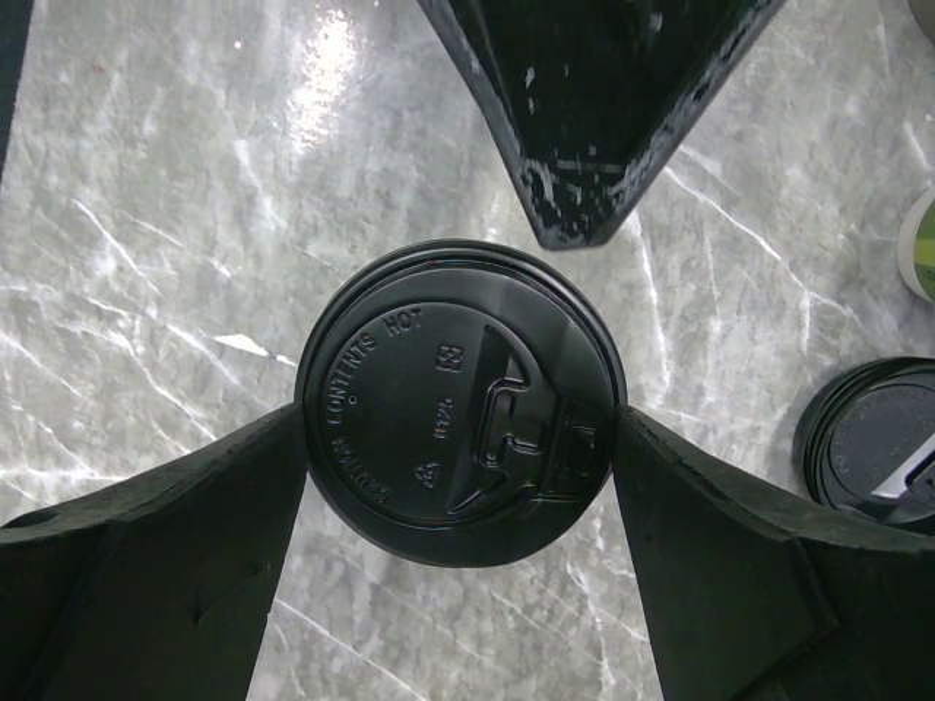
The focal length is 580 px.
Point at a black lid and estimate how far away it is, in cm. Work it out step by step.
Pixel: (459, 387)
Endpoints: (423, 562), (492, 245)
Span in pixels = sqrt((492 - 423)^2 + (562 - 245)^2) = 324 px
Actual span ≈ 8.5 cm
Distance = focal length * actual span / span in pixels = 580 * 8.5 / 324 = 15.2 cm
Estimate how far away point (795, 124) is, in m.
0.252
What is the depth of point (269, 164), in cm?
24.8
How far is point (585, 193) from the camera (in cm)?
9.0
